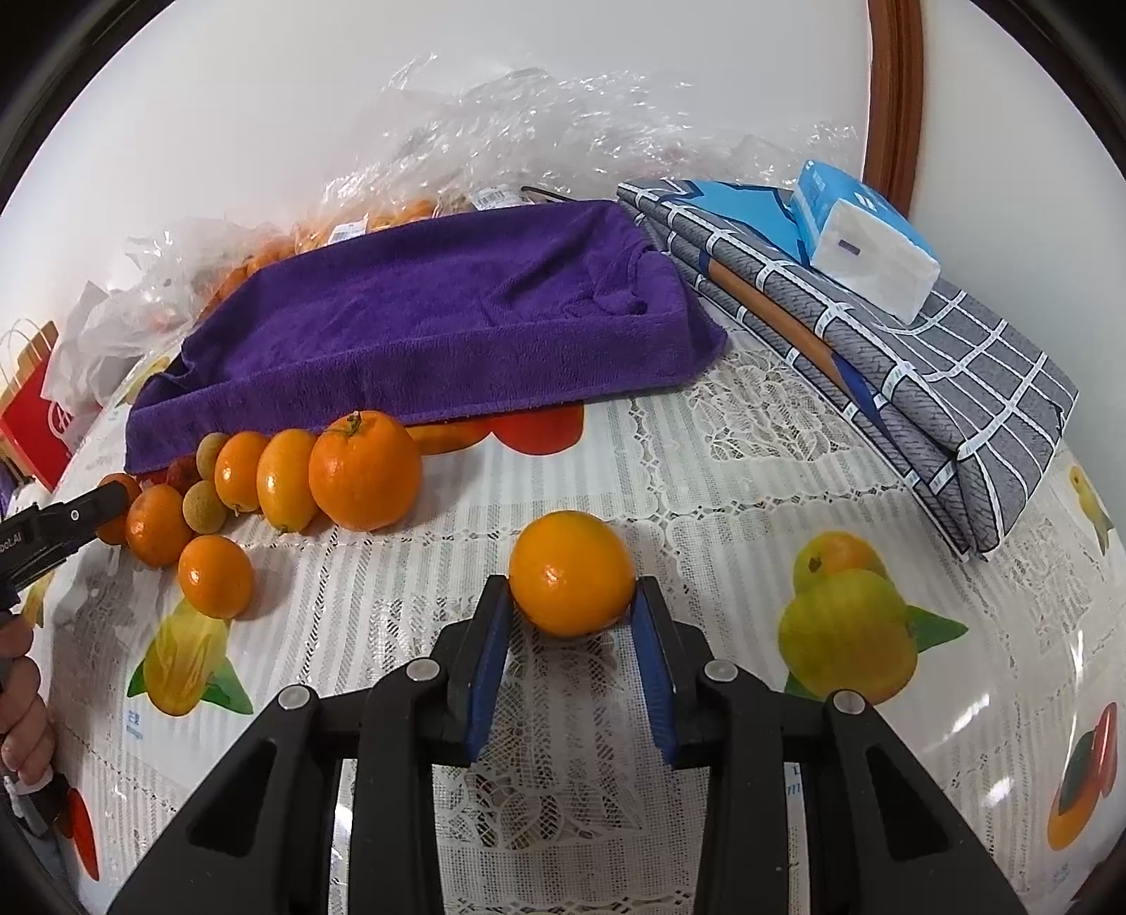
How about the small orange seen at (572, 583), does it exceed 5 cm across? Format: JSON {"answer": false}
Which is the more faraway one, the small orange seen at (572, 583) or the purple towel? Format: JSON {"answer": "purple towel"}
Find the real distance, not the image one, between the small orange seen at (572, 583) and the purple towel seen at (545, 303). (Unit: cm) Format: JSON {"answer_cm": 17.8}
